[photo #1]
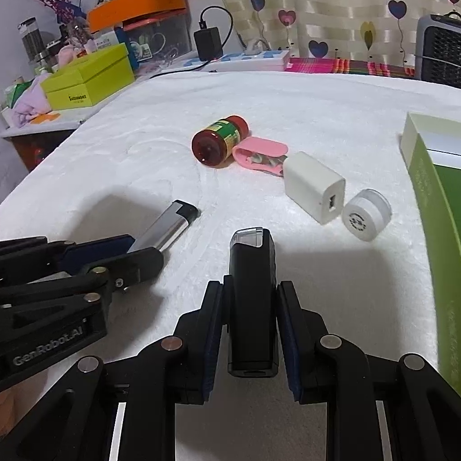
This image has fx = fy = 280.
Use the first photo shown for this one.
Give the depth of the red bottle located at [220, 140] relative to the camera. 0.207m
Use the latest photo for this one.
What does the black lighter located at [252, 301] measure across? 0.018m
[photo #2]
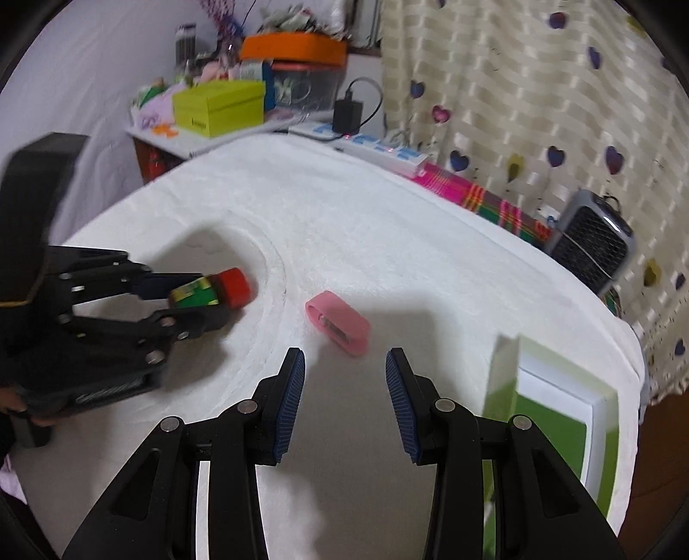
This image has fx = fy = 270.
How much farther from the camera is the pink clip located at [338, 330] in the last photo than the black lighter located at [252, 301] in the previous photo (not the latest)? 0.062m
